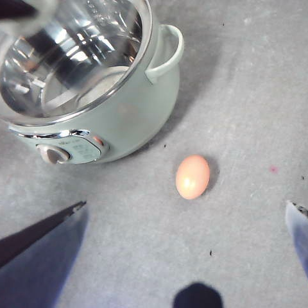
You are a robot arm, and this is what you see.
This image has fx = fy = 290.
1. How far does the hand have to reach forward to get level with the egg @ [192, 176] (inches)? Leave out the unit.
8.3
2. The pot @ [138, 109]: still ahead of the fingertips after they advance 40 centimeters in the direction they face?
nope
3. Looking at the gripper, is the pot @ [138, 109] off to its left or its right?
left
